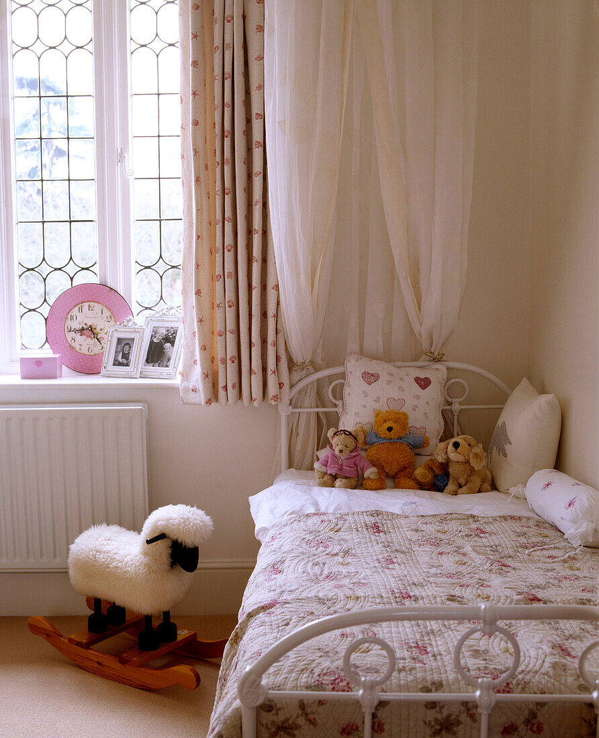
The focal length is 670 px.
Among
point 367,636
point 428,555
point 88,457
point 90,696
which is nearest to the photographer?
point 367,636

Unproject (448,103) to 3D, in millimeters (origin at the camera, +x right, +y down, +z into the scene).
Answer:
(546, -971, 2451)

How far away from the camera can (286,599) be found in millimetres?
1458

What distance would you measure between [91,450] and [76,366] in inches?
16.2

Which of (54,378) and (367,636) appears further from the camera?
(54,378)

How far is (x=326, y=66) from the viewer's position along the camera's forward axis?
7.75ft

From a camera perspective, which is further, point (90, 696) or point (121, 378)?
point (121, 378)

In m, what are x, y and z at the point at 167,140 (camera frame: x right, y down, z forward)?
(-0.55, -0.95, 2.78)

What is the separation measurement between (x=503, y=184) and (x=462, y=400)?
2.85 feet

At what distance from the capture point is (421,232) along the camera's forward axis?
251 cm

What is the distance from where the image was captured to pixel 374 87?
2.47 m

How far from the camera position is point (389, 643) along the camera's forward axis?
1266 mm

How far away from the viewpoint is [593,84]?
6.84 ft

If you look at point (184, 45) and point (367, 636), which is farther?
point (184, 45)

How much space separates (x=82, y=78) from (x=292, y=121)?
3.30ft

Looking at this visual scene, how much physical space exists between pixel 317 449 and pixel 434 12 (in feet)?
5.54

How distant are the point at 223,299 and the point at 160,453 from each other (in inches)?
26.9

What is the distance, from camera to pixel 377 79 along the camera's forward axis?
247 centimetres

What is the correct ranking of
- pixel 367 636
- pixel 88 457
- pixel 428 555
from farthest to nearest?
pixel 88 457 → pixel 428 555 → pixel 367 636

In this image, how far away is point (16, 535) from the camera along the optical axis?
260cm

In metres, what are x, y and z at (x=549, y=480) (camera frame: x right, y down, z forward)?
(0.77, 0.34, 2.07)

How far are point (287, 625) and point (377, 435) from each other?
1177 millimetres

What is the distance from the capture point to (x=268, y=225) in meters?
2.53
